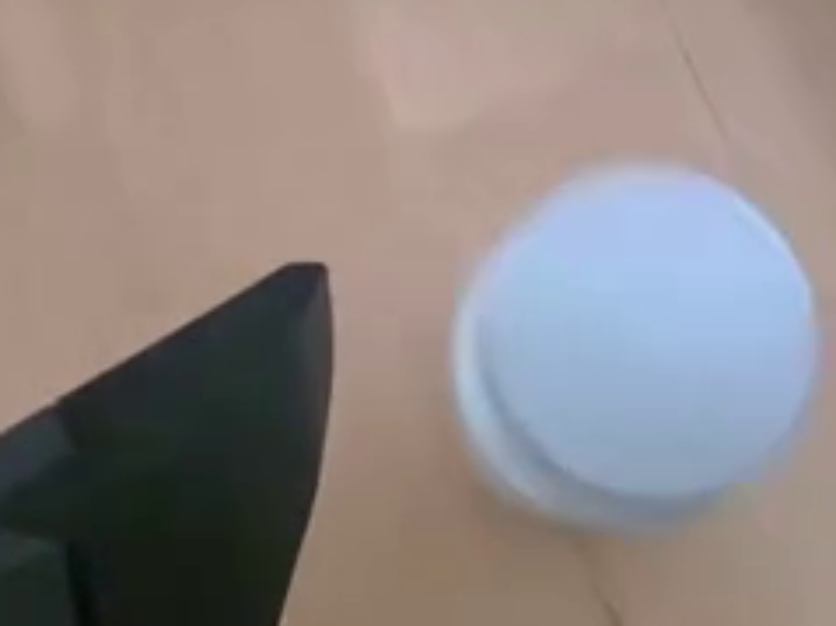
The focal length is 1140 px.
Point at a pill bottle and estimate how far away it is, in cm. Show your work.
Location: (641, 337)
Edge pixels: (634, 166), (634, 529)
Apparent size = 529 - 166 = 363 px
Real size: about 3.9 cm
Depth = focal length * real size / apparent size = 1140 * 3.9 / 363 = 12.2 cm
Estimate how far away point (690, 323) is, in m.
0.12
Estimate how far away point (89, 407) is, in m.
0.08
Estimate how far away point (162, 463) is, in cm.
7.0
